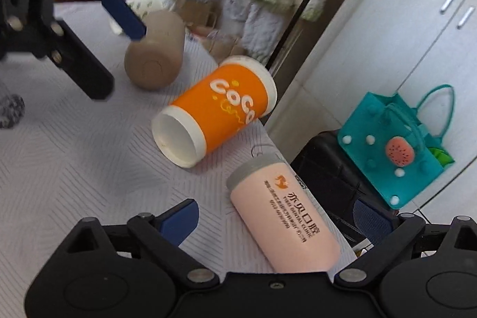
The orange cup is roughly 68 mm across.
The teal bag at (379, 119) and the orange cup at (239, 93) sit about 502 mm from each other.
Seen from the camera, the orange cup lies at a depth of 270 mm.
